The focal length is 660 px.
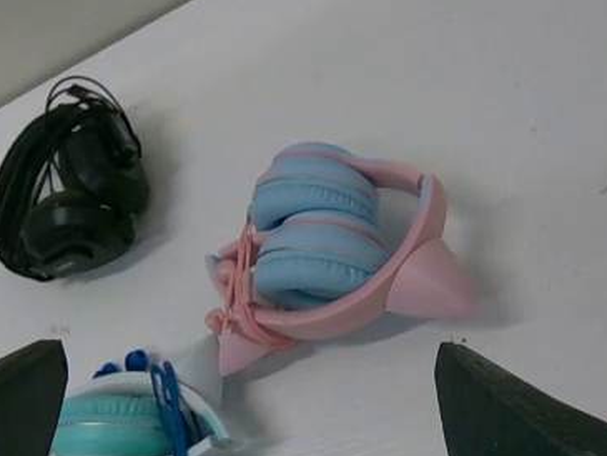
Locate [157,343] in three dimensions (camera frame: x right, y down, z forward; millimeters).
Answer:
(-113, 89, 493)

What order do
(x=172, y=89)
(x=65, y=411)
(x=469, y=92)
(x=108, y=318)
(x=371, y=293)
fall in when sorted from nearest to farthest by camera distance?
1. (x=371, y=293)
2. (x=65, y=411)
3. (x=469, y=92)
4. (x=108, y=318)
5. (x=172, y=89)

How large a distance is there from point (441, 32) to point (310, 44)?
0.114 m

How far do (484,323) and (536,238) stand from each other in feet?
0.206

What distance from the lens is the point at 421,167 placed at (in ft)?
1.538

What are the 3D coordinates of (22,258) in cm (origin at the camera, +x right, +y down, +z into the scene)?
(-23.8, 2.6, 54.0)

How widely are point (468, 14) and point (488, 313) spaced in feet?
0.796

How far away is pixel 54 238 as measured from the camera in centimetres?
50.4

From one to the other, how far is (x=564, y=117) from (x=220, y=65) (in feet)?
1.006

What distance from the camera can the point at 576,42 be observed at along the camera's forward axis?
1.521ft

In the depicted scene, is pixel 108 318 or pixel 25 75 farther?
pixel 25 75

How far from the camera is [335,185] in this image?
40.3 centimetres

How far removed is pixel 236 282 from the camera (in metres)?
0.419

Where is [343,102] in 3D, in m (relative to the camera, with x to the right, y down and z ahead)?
(0.031, -0.098, 0.526)

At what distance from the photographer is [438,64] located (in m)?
0.504

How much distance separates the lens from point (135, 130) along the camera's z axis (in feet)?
2.017

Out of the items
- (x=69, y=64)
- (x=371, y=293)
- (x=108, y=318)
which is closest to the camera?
(x=371, y=293)

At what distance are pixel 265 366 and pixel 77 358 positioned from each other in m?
0.174

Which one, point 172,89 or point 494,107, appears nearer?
point 494,107

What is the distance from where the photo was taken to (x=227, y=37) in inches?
24.39

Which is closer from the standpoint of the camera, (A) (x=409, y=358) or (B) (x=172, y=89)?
(A) (x=409, y=358)

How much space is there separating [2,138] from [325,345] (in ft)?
1.533

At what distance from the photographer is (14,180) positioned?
611 mm
